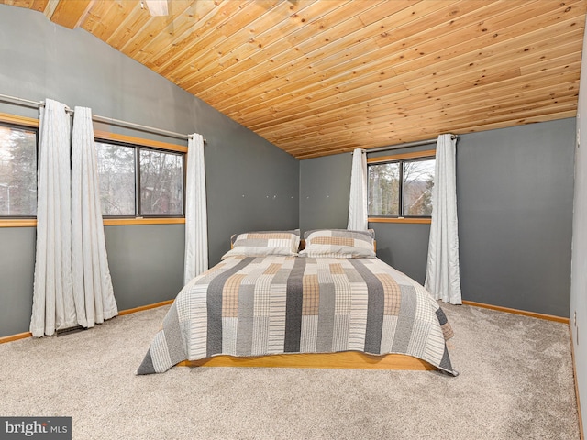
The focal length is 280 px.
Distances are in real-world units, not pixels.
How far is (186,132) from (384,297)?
2806mm

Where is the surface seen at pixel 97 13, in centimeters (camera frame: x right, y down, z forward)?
(-160, -169, 228)

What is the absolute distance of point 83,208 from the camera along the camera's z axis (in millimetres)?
2447

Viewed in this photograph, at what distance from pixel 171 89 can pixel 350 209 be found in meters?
2.67

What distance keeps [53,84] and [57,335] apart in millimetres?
2137

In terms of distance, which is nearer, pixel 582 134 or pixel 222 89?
pixel 582 134

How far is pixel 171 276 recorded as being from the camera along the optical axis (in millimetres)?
3188

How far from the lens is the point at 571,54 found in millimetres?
1930

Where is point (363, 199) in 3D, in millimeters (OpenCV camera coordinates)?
(976, -287, 3865)

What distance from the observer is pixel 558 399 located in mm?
1521

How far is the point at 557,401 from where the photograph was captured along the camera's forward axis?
1.51 m

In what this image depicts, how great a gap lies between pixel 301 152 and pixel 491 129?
242 cm

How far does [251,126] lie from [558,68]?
3064mm

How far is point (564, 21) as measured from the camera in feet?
5.56

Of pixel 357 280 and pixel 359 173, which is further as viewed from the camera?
pixel 359 173

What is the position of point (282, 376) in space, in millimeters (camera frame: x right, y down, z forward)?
(-71, 974, 1731)

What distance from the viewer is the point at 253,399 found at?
1.52 metres

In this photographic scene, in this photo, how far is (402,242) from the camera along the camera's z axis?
12.1 ft

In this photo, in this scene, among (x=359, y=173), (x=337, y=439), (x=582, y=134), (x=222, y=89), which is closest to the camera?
(x=337, y=439)

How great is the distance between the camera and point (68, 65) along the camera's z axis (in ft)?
8.11

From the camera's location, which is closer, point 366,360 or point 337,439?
point 337,439

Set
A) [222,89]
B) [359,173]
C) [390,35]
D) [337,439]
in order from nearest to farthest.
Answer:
[337,439] → [390,35] → [222,89] → [359,173]

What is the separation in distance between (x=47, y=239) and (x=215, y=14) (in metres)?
2.22
